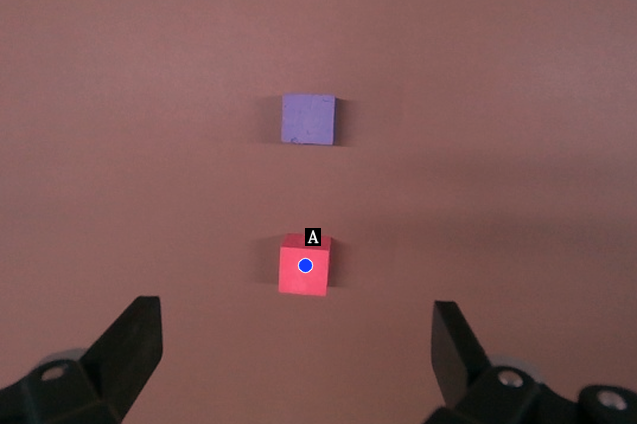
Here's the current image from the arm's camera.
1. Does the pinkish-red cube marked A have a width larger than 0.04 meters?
yes
